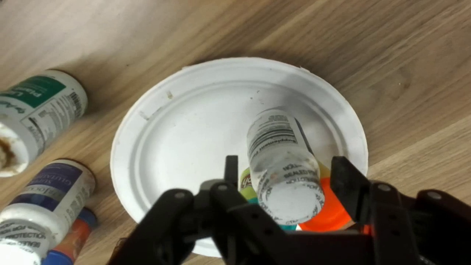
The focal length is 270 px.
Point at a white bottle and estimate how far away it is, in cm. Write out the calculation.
Position in the image: (282, 160)
Edge pixels: (251, 172), (316, 160)
Size in the image = √((316 - 251)² + (172 - 160)²) = 66 px
Actual size ≈ 4.2 cm
Depth = focal length · actual size / size in the image = 270 · 4.2 / 66 = 17.2 cm
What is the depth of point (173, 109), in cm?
20.4
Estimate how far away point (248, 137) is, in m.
0.216
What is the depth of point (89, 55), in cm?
19.6
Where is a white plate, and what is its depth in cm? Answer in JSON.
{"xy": [187, 122], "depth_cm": 21.8}
